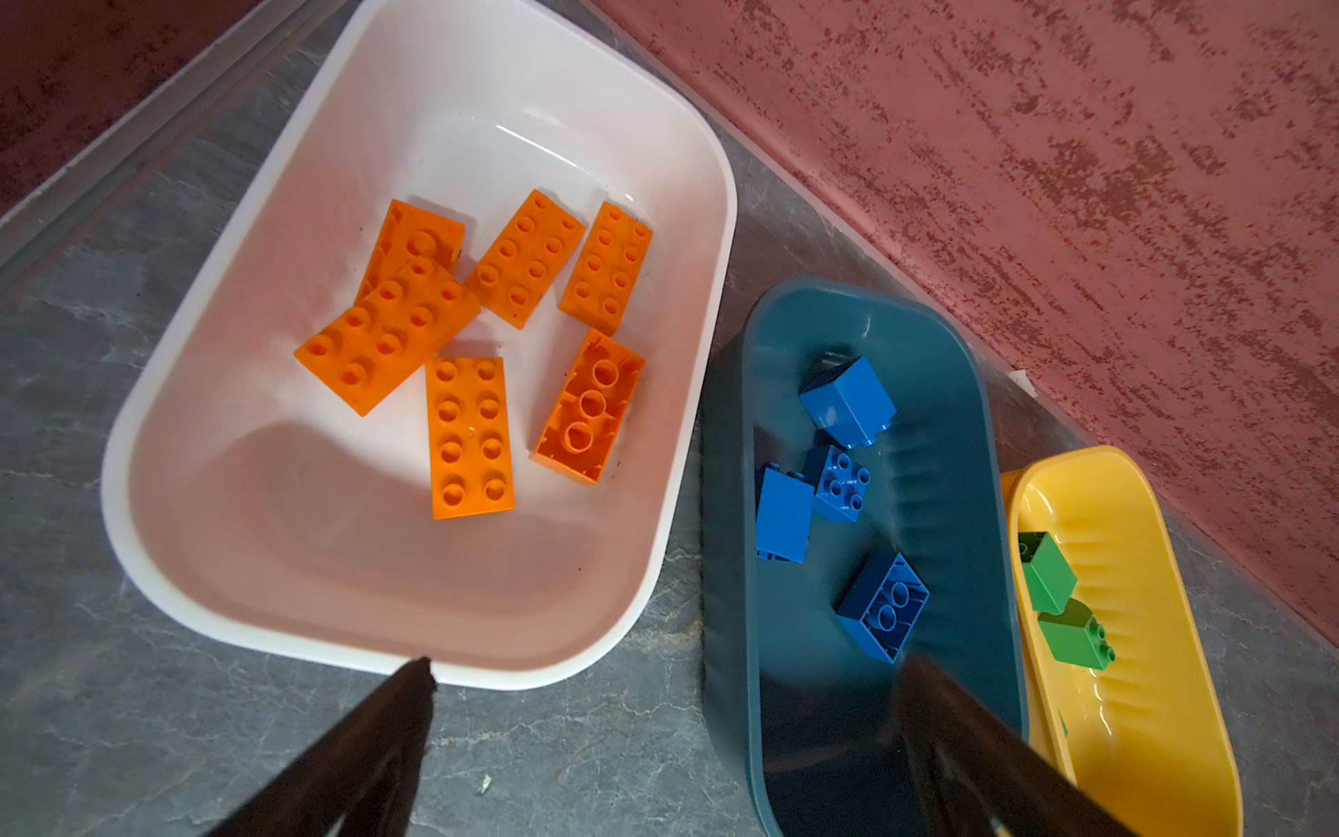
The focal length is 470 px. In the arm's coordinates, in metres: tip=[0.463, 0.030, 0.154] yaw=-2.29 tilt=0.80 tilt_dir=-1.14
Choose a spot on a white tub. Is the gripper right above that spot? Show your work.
White tub: at (217, 600)
Where the gripper would land: (561, 617)
Error right in the image ≈ -0.101 m
Error up in the image ≈ 0.012 m
Image right, in the arm's axes = (cos(yaw), sin(yaw)) = (cos(-2.29), sin(-2.29)) = (-0.659, -0.752)
Image up, in the arm's axes = (-sin(yaw), cos(yaw)) = (0.752, -0.659)
Move = error right × image right + error up × image up = -0.101 × (-0.659, -0.752) + 0.012 × (0.752, -0.659) = (0.076, 0.068) m
Target = tip + move = (0.463, 0.030) + (0.076, 0.068) = (0.539, 0.098) m
Distance to move = √(0.076² + 0.068²) = 0.102 m
Lined up (within 0.02 m)? 0.102 ≥ 0.02, so no
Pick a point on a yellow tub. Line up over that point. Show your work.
Yellow tub: at (1131, 725)
Where the gripper would land: (561, 617)
Error right in the image ≈ 0.415 m
Error up in the image ≈ -0.096 m
Image right, in the arm's axes = (cos(yaw), sin(yaw)) = (cos(-2.29), sin(-2.29)) = (-0.659, -0.752)
Image up, in the arm's axes = (-sin(yaw), cos(yaw)) = (0.752, -0.659)
Move = error right × image right + error up × image up = 0.415 × (-0.659, -0.752) + (-0.096) × (0.752, -0.659) = (-0.346, -0.249) m
Target = tip + move = (0.463, 0.030) + (-0.346, -0.249) = (0.117, -0.219) m
Distance to move = √((-0.346)² + (-0.249)²) = 0.426 m
Lined up already (within 0.02 m)? 0.426 ≥ 0.02, so no
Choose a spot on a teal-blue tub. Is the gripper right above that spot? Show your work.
Teal-blue tub: at (733, 550)
Where the gripper would land: (561, 617)
Error right in the image ≈ 0.070 m
Error up in the image ≈ 0.022 m
Image right, in the arm's axes = (cos(yaw), sin(yaw)) = (cos(-2.29), sin(-2.29)) = (-0.659, -0.752)
Image up, in the arm's axes = (-sin(yaw), cos(yaw)) = (0.752, -0.659)
Move = error right × image right + error up × image up = 0.070 × (-0.659, -0.752) + 0.022 × (0.752, -0.659) = (-0.030, -0.067) m
Target = tip + move = (0.463, 0.030) + (-0.030, -0.067) = (0.433, -0.037) m
Distance to move = √((-0.030)² + (-0.067)²) = 0.073 m
Lined up (within 0.02 m)? 0.073 ≥ 0.02, so no
